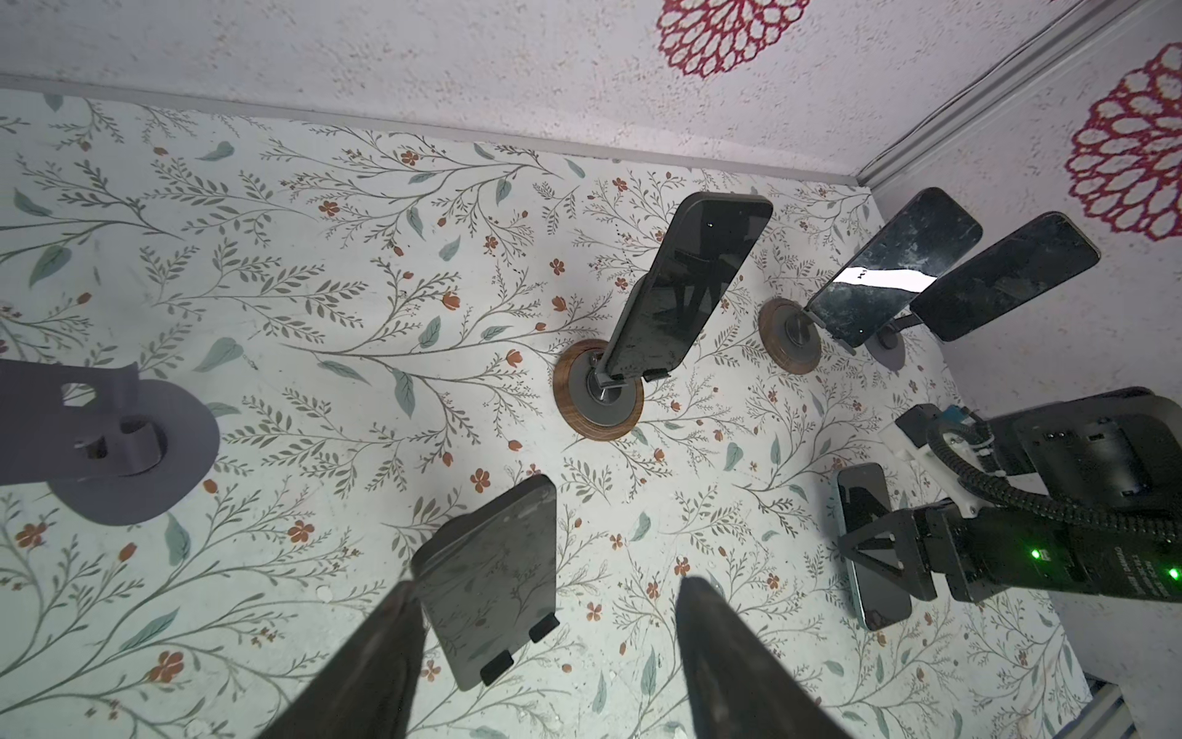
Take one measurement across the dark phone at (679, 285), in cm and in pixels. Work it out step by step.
Physical size ≈ 14.7 cm
Edges: (624, 379), (735, 194)
Size in pixels = sqrt((735 - 624)^2 + (379 - 194)^2) = 216 px
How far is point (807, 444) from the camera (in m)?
0.471
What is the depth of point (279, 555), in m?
0.278
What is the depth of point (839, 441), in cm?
49.0
